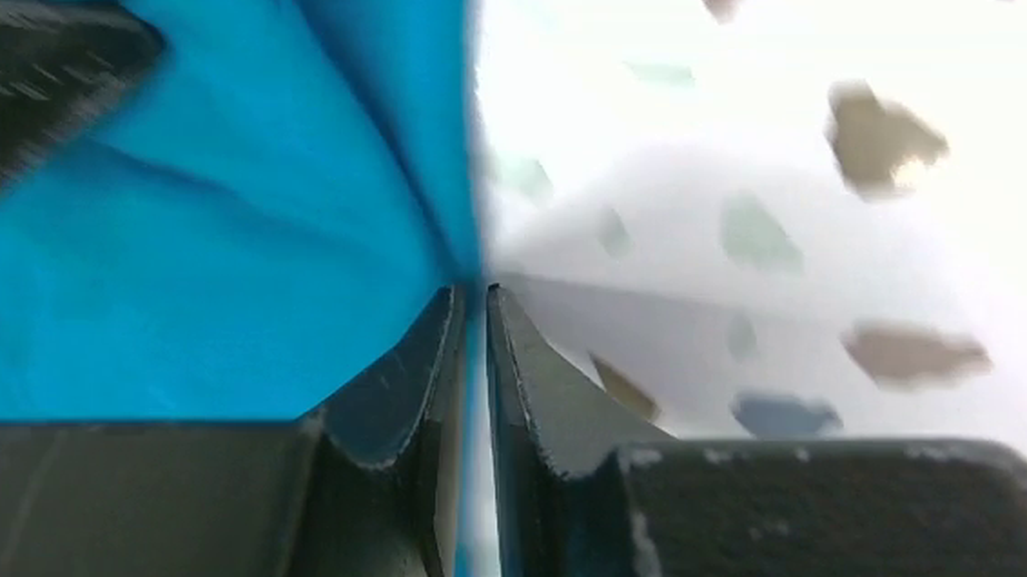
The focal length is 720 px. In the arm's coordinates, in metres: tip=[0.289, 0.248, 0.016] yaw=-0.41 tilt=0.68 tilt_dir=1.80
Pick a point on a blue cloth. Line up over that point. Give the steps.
Blue cloth: pixel (251, 46)
Where the gripper would land: (481, 299)
Offset right in the picture ≈ -0.048 m
Offset up in the picture ≈ 0.051 m
Picture right, in the arm's axes = (cos(yaw), sin(yaw)) = (cos(-0.41), sin(-0.41)) = (0.917, -0.399)
Picture up, in the arm's axes = (-sin(yaw), cos(yaw)) = (0.399, 0.917)
Move = offset right × picture right + offset up × picture up = -0.048 × (0.917, -0.399) + 0.051 × (0.399, 0.917) = (-0.024, 0.066) m
New position = tip + move = (0.289, 0.248) + (-0.024, 0.066) = (0.265, 0.314) m
Length of the move = √((-0.024)² + 0.066²) = 0.070 m
Lined up before the move (within 0.02 m)? 0.070 ≥ 0.02, so no
